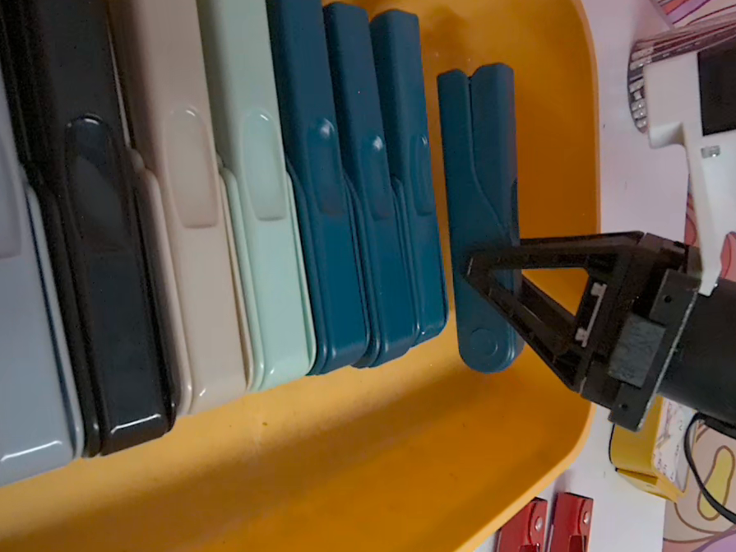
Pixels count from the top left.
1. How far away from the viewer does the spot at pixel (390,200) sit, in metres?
roughly 0.243 metres
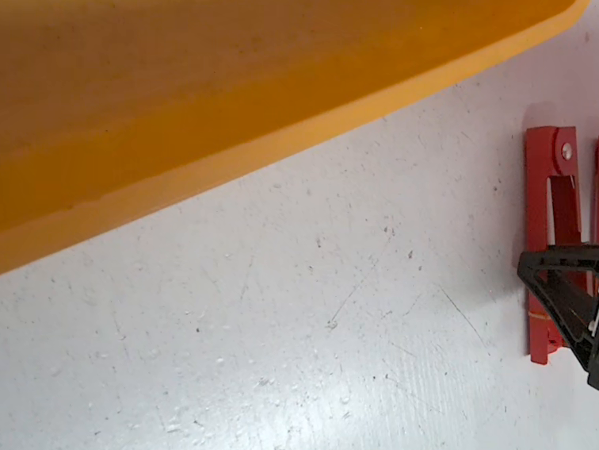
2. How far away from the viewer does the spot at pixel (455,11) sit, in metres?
roughly 0.275 metres
